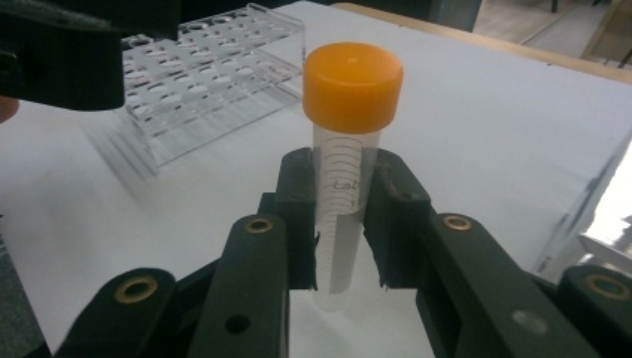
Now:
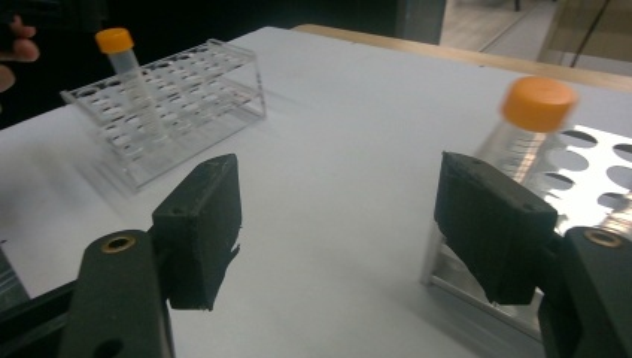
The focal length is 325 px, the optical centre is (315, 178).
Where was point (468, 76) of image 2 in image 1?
[534, 75]
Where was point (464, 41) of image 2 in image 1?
[495, 38]
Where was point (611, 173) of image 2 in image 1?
out of view
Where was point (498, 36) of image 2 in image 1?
[532, 37]
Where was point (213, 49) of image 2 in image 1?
[253, 16]
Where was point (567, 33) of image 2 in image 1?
[613, 40]
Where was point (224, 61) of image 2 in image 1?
[267, 30]
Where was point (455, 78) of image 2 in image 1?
[519, 75]
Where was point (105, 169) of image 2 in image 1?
[121, 141]
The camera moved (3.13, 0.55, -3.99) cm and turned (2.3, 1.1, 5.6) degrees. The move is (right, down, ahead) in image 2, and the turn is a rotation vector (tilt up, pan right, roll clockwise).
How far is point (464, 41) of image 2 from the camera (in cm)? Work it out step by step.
Same point in image 1: (495, 38)
Lens distortion: small
With the camera's turn undone = (495, 38) rotated by (-2.3, -1.1, -5.6) degrees = (471, 38)
Parallax in x = 471 - 464 = 7 px, too small to triangulate
Depth by eye ≈ 237.7 cm
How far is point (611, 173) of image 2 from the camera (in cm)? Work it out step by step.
Same point in image 1: out of view, so can't triangulate
Depth by eye ≈ 15.3 cm
